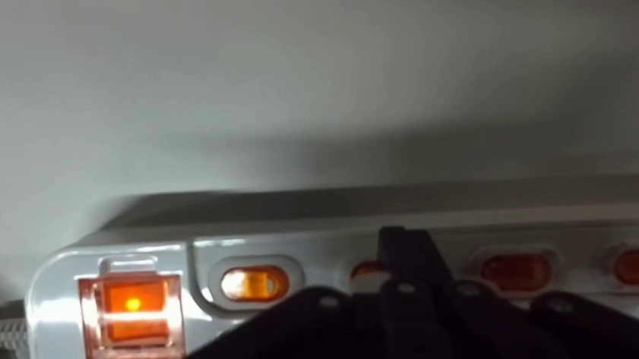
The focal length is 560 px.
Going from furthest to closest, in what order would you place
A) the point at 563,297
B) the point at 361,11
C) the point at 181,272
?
the point at 361,11 → the point at 181,272 → the point at 563,297

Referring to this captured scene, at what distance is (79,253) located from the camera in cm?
16.9

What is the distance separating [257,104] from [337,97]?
0.03 m

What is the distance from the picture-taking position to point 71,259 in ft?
0.56

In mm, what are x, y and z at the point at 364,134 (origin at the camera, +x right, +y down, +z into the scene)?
(16, -16, 201)

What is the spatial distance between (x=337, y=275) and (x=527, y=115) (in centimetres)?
9.1

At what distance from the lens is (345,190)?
20.2 cm

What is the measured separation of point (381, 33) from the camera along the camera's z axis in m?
0.20

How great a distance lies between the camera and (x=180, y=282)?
0.17 meters

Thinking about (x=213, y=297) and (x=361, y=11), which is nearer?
(x=213, y=297)

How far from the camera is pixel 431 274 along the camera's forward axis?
5.42 inches

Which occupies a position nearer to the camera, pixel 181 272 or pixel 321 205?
pixel 181 272

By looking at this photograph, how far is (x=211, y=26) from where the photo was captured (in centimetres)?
19.7

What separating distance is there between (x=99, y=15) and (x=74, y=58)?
1.8cm

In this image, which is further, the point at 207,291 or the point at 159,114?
the point at 159,114

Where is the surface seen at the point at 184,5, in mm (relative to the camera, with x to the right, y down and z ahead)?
(-47, -61, 196)

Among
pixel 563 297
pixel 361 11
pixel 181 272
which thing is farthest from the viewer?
pixel 361 11

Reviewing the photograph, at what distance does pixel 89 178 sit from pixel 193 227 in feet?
0.15

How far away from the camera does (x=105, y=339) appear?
0.17 metres

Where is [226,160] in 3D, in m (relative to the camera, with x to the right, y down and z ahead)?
(-0.034, -0.007, 0.201)

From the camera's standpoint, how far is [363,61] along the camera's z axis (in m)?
0.20

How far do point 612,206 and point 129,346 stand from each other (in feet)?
0.53

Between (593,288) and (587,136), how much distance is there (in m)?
0.06
